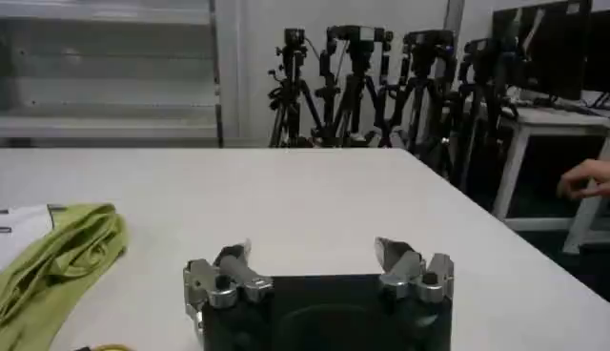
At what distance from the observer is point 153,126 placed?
1.07m

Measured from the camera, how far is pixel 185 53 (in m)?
1.33

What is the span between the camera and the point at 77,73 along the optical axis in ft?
4.32

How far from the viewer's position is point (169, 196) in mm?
457

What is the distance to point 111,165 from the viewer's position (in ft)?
1.84

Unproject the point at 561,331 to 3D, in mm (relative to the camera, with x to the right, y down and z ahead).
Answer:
(204, 121, 252)

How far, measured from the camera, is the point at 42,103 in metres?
1.34

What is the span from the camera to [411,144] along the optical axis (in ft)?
4.23

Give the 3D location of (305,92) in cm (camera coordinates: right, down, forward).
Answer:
(-1.3, -34.3, 122.7)

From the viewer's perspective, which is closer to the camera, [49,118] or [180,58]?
[49,118]

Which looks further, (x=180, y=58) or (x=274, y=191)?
(x=180, y=58)

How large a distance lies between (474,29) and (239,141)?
133.9 cm

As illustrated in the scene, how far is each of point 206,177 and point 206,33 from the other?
40.34 inches

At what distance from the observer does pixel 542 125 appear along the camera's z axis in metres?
1.21

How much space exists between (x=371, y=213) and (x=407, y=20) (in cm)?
150.1

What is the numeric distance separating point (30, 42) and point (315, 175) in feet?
4.73

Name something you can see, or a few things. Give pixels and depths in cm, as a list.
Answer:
- shirt (56, 253): 27.9 cm

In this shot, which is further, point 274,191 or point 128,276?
point 274,191
